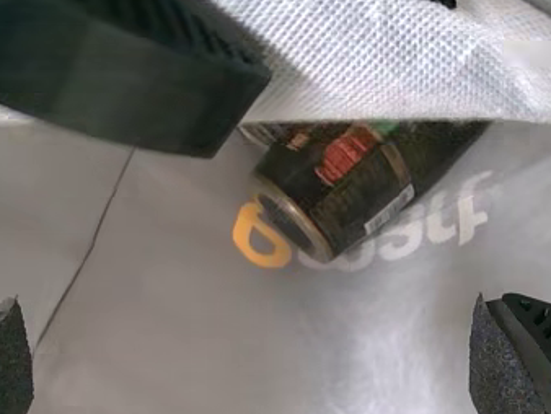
Q: Quick check: how far is the dark cylinder at pixel x=364, y=178 from the surface at x=79, y=67? Roughly is fine.
A: Approx. 0.21 metres.
Q: Which is the closer of the two, the dark cylinder at pixel x=364, y=178 or the surface at x=43, y=8?
A: The surface at x=43, y=8.
Q: Camera-to-surface at x=255, y=82 range? Roughly is fine.
A: Approx. 0.12 metres.
Q: I'd like to know the distance between the surface at x=483, y=5 and the surface at x=326, y=20. Roughly is fine.
A: Approx. 0.03 metres.
Q: depth of the surface at x=145, y=201
Roughly is fine.
A: Approx. 0.32 metres.
Q: I need to know if the surface at x=326, y=20 is closer than 0.19 metres to the camera.
A: Yep.
